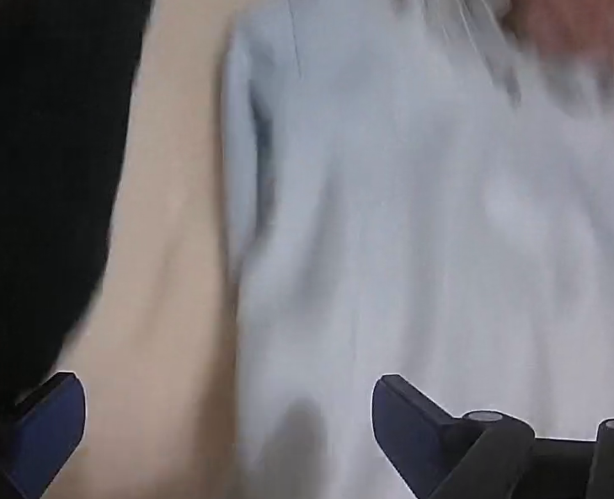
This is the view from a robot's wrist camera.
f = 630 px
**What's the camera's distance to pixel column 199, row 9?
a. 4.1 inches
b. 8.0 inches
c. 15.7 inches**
c

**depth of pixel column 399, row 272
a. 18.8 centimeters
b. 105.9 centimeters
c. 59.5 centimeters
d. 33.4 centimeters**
d

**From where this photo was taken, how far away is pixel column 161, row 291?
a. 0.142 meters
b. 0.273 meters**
b

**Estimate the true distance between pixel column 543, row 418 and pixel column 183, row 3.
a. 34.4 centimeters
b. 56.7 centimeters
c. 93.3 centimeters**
a

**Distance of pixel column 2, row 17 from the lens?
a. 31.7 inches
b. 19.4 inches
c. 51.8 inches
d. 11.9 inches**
d

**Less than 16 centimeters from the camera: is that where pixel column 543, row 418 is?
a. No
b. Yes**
a

